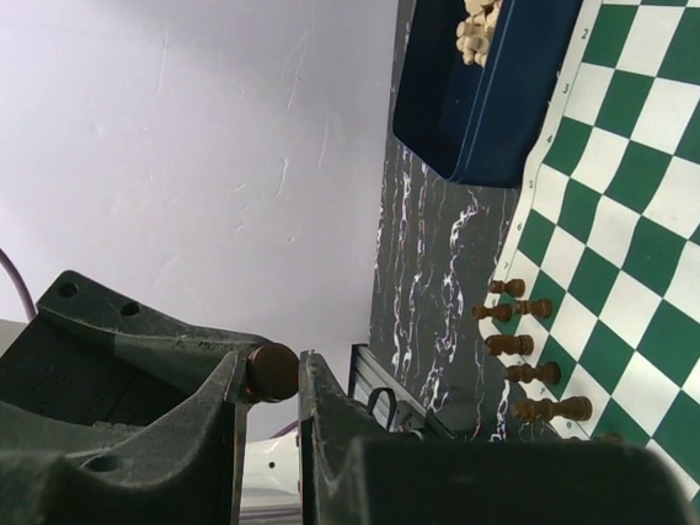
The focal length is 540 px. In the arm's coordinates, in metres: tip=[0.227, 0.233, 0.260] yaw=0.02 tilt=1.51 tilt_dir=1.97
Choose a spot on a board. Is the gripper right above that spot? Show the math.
Board: at (664, 240)
Where the gripper would land: right of the image
Gap right in the image ≈ -0.091 m
Gap up in the image ≈ 0.095 m
Image right, in the arm's axes = (cos(yaw), sin(yaw)) = (cos(0.02), sin(0.02)) = (1.000, 0.020)
Image up, in the arm's axes = (-sin(yaw), cos(yaw)) = (-0.020, 1.000)
Move = gap right × image right + gap up × image up = -0.091 × (1.000, 0.020) + 0.095 × (-0.020, 1.000) = (-0.093, 0.093) m
Goal = tip + move = (0.227, 0.233) + (-0.093, 0.093) = (0.134, 0.326) m
Length of the move = √((-0.093)² + 0.093²) = 0.132 m
Lined up (within 0.02 m)? 0.132 ≥ 0.02, so no
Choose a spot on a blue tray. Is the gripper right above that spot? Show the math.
Blue tray: at (473, 129)
Where the gripper would land: right of the image
Gap right in the image ≈ -0.182 m
Gap up in the image ≈ 0.226 m
Image right, in the arm's axes = (cos(yaw), sin(yaw)) = (cos(0.02), sin(0.02)) = (1.000, 0.020)
Image up, in the arm's axes = (-sin(yaw), cos(yaw)) = (-0.020, 1.000)
Move = gap right × image right + gap up × image up = -0.182 × (1.000, 0.020) + 0.226 × (-0.020, 1.000) = (-0.187, 0.222) m
Goal = tip + move = (0.227, 0.233) + (-0.187, 0.222) = (0.040, 0.455) m
Length of the move = √((-0.187)² + 0.222²) = 0.290 m
Lined up (within 0.02 m)? 0.290 ≥ 0.02, so no
